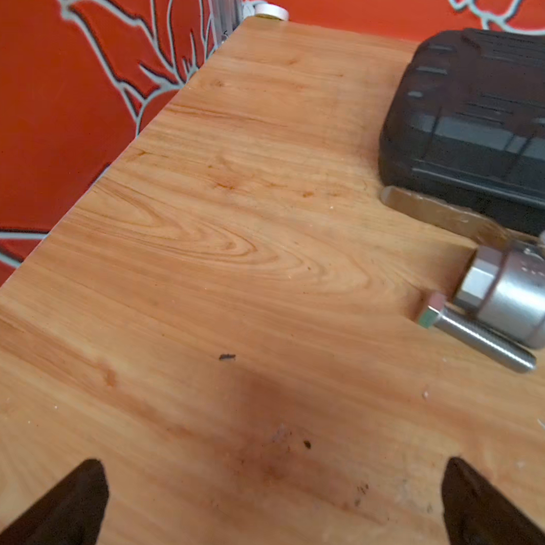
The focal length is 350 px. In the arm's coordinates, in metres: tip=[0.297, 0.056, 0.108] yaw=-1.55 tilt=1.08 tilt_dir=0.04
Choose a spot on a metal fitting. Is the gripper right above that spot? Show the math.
Metal fitting: pixel (527, 297)
Where the gripper would land: (275, 507)
Error right in the picture: about 0.137 m
Error up in the picture: about 0.085 m
Picture right, in the arm's axes = (cos(yaw), sin(yaw)) = (cos(-1.55), sin(-1.55)) = (0.021, -1.000)
Picture up, in the arm's axes = (-sin(yaw), cos(yaw)) = (1.000, 0.021)
Move = error right * picture right + error up * picture up = 0.137 * (0.021, -1.000) + 0.085 * (1.000, 0.021) = (0.088, -0.135) m
Target = tip + move = (0.297, 0.056) + (0.088, -0.135) = (0.385, -0.079) m
Distance to move = sqrt(0.088^2 + (-0.135)^2) = 0.161 m
Lined up (within 0.02 m)? 0.161 >= 0.02, so no
